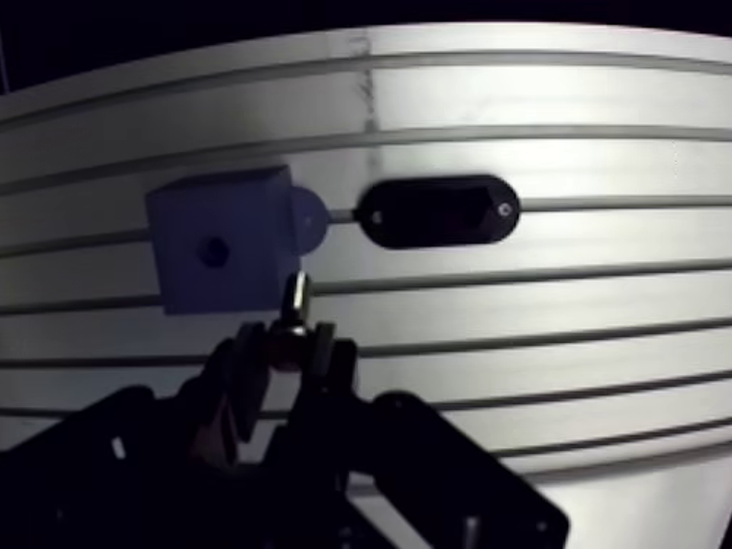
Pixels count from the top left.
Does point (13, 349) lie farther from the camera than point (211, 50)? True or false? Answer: True.
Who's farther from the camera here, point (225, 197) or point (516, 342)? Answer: Probably point (516, 342).
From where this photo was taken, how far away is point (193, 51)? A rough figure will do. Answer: About 13 inches from the camera.
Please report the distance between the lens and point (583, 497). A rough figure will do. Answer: About 17 inches from the camera.
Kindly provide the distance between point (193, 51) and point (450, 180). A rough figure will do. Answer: About 8 inches.
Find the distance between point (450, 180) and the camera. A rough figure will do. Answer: Close to 14 inches.
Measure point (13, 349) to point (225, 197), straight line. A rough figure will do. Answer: Straight line: 11 inches.
